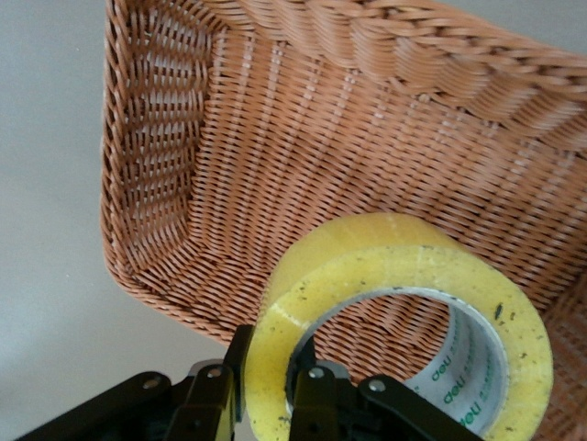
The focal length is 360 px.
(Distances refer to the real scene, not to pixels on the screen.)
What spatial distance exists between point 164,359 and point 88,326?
106mm

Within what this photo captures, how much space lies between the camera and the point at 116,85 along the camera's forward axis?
20.8 centimetres

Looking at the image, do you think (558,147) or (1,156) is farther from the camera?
(1,156)

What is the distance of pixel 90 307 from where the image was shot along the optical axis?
1.331ft

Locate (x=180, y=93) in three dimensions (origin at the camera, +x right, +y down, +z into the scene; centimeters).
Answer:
(-7.9, -8.9, 24.0)

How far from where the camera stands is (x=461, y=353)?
0.156 meters

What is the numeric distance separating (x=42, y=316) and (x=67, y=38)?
34.2 cm

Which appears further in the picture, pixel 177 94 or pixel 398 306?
pixel 398 306

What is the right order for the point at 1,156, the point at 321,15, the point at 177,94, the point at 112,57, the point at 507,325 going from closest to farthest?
the point at 507,325 < the point at 321,15 < the point at 112,57 < the point at 177,94 < the point at 1,156

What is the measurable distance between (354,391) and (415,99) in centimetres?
17.0

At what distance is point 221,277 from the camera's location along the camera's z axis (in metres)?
0.297

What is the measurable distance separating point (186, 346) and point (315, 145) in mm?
266

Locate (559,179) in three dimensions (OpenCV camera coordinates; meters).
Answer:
(0.154, -0.026, 0.206)

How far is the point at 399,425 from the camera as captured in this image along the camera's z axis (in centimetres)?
9.5

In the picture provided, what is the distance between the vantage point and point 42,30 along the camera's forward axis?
28.0 cm

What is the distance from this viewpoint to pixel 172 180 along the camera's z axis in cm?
27.5

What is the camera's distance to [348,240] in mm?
122
